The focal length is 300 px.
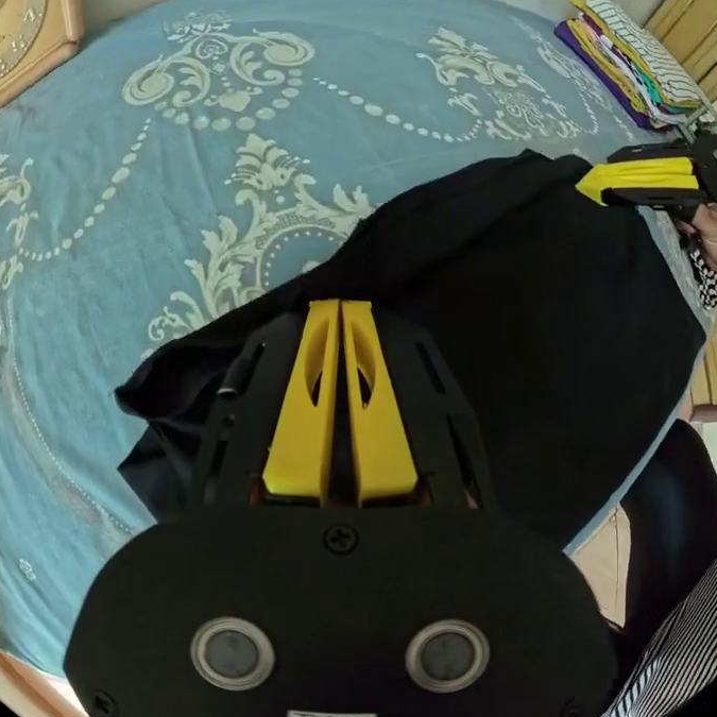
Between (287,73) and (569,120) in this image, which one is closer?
(287,73)

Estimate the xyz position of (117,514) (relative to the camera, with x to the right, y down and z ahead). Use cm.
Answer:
(-17.9, 12.9, 16.7)

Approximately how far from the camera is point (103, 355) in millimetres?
178

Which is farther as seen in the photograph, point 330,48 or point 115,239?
point 330,48

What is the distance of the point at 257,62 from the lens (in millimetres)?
222

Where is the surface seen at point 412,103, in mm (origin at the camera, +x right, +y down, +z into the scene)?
(68, -285, 256)

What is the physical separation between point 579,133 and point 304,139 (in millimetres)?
465

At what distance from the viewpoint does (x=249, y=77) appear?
0.720 ft

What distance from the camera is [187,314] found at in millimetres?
196

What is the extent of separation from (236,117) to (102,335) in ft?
0.79

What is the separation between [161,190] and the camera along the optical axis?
0.646 feet

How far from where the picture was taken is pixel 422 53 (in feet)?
0.89

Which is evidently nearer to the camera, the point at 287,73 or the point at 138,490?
the point at 138,490

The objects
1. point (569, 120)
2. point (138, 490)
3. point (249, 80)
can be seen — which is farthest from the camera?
point (569, 120)

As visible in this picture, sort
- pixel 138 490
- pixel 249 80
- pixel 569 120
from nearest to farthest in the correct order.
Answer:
pixel 138 490 → pixel 249 80 → pixel 569 120

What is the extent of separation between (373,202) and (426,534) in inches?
9.72

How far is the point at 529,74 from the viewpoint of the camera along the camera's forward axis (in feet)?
1.05

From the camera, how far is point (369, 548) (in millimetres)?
52

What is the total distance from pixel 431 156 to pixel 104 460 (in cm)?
39.9

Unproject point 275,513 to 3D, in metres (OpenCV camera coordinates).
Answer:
(-0.016, 0.032, 0.055)

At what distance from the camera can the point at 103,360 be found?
178mm

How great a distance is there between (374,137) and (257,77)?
0.16 m

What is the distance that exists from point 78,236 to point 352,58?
0.37 metres
